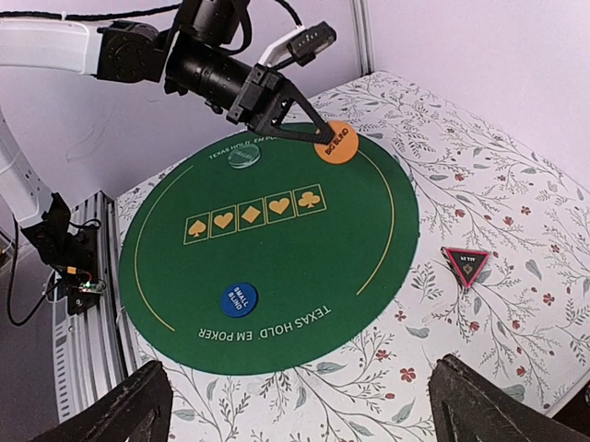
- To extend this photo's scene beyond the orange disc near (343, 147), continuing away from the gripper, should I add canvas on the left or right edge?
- right
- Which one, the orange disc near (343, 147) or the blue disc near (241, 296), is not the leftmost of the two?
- the orange disc
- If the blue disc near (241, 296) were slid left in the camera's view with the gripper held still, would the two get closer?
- no
